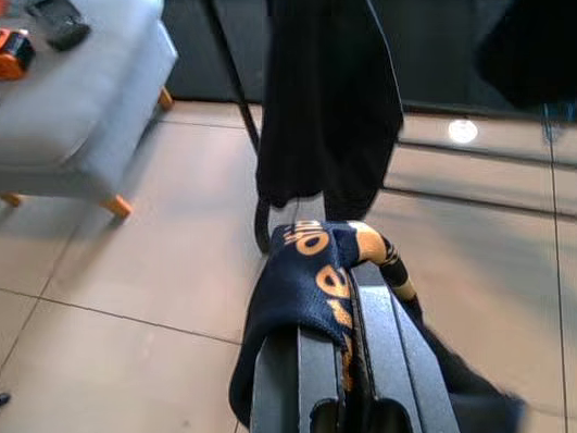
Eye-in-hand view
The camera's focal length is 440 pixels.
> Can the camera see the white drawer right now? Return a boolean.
False
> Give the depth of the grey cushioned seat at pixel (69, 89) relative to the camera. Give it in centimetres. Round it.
82
